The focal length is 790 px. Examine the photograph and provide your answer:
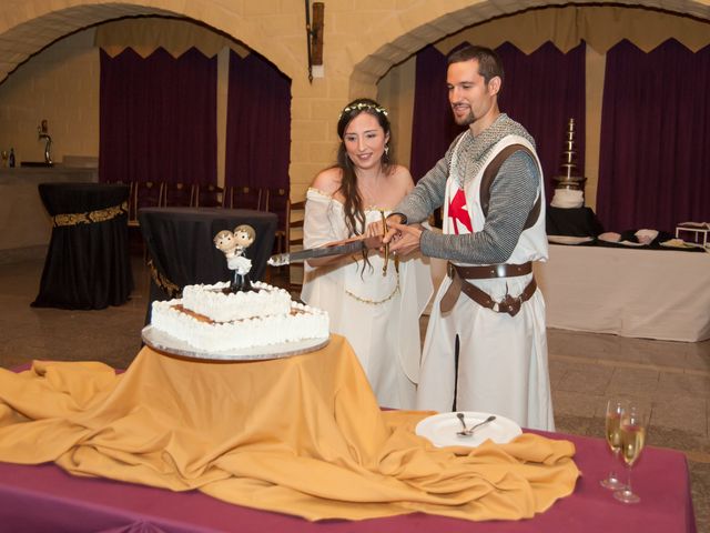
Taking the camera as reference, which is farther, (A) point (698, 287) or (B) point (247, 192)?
(B) point (247, 192)

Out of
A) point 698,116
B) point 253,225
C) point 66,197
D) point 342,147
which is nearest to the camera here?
point 342,147

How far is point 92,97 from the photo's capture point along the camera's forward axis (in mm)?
10219

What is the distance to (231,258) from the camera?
77.9 inches

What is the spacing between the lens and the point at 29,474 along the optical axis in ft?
6.01

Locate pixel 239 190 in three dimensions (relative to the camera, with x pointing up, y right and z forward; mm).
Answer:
(892, -1360, 9312)

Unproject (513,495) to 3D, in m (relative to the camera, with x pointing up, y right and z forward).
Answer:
(-0.49, 0.34, 1.71)

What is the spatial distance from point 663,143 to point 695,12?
70.4 inches

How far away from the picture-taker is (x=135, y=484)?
70.3 inches

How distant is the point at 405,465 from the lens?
1.77 m

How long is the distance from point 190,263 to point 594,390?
2357 mm

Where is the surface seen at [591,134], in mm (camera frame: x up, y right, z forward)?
(1341, 2416, 8094)

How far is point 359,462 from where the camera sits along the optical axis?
1.81 m

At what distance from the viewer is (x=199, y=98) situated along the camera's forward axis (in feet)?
31.6

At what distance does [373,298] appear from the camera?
9.48 feet

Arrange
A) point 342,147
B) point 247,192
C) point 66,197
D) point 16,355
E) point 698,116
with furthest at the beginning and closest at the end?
1. point 247,192
2. point 698,116
3. point 66,197
4. point 16,355
5. point 342,147

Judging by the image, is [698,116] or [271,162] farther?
[271,162]

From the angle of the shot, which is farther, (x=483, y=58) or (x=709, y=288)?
(x=709, y=288)

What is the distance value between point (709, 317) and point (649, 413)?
1.92 meters

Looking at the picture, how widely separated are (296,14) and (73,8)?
7.84ft

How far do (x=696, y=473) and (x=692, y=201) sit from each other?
5.03 meters

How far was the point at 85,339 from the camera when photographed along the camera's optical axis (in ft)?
17.8

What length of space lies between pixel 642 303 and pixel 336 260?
3621 millimetres
